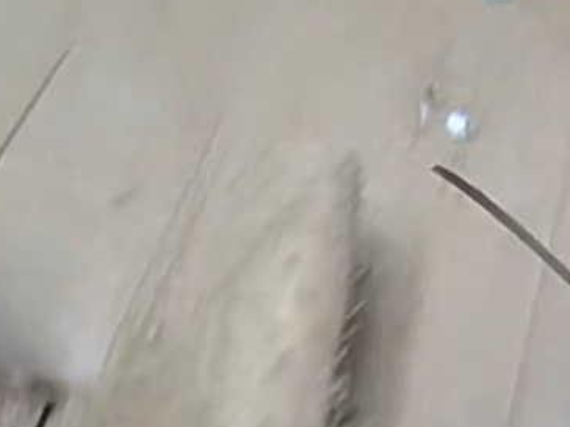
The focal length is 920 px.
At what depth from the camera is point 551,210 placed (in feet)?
1.743

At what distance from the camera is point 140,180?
2.057 feet

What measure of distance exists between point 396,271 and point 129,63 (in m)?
0.260

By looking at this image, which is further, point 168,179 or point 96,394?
point 168,179

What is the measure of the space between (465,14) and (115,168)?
0.269 meters

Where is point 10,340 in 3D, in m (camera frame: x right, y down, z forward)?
(-0.162, 0.075, 0.585)

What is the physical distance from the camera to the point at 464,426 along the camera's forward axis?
1.581ft

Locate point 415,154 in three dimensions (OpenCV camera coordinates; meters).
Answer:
(0.086, -0.039, 0.596)

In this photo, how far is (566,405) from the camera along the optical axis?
0.472 metres

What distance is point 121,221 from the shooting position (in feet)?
2.020

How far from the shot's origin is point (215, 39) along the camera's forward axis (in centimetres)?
68.1

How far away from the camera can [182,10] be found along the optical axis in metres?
0.697

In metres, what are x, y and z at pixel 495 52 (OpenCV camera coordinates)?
(0.147, -0.112, 0.622)

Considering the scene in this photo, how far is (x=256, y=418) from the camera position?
0.364m

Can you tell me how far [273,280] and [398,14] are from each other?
0.349 m

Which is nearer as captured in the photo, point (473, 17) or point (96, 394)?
point (96, 394)

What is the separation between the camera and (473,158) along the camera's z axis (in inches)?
22.61

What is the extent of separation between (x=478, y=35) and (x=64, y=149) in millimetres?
297

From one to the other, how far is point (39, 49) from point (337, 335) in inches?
16.40

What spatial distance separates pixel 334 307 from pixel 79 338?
259mm
